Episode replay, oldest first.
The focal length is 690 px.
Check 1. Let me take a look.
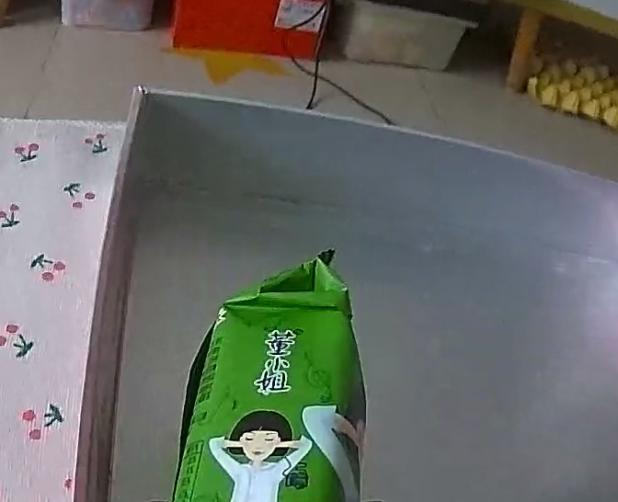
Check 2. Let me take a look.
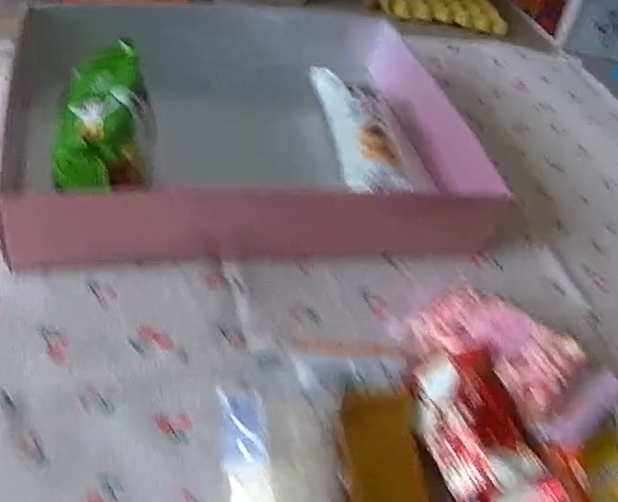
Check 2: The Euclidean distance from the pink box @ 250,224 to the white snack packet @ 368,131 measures 11.0 cm.
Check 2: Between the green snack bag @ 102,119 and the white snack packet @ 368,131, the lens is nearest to the green snack bag.
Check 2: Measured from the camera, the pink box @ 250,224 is 31.2 cm away.
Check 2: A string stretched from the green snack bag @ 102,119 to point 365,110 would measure 16.2 cm.
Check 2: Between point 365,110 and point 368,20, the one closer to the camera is point 365,110.
